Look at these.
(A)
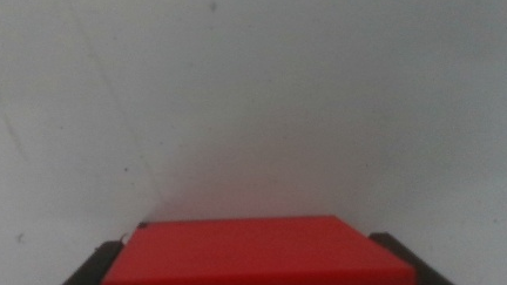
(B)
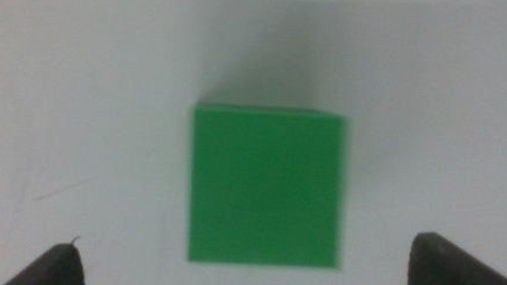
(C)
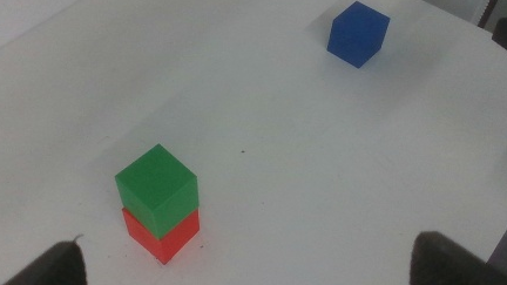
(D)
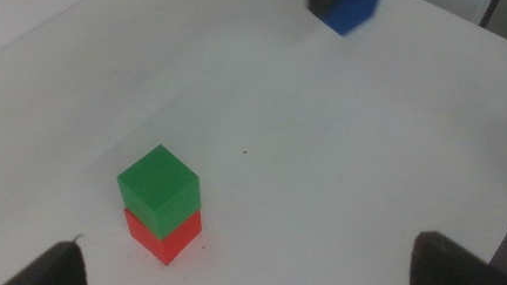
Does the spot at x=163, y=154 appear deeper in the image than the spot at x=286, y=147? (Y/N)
N
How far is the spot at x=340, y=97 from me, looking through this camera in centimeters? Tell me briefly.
It's 63 cm away.
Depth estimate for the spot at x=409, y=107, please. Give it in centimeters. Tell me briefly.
Maybe 62 cm.
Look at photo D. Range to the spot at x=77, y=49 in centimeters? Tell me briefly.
I'd estimate 68 cm.
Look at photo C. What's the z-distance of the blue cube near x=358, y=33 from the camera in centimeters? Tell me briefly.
It's roughly 63 cm from the lens.
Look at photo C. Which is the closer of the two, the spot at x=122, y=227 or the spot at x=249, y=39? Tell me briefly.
Should be the spot at x=122, y=227.
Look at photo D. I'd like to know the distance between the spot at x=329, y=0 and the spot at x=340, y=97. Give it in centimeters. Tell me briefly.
Just about 15 cm.
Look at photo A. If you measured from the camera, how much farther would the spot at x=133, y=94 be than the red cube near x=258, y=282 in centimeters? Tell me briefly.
Something like 4 cm.
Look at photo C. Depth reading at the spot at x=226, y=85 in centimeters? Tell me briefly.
Roughly 64 cm from the viewpoint.
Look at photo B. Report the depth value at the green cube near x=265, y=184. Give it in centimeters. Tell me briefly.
16 cm or so.
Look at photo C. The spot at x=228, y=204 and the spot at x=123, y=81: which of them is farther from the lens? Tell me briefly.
The spot at x=123, y=81 is further away.
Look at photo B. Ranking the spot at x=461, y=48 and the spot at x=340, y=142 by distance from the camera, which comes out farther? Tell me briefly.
It would be the spot at x=461, y=48.
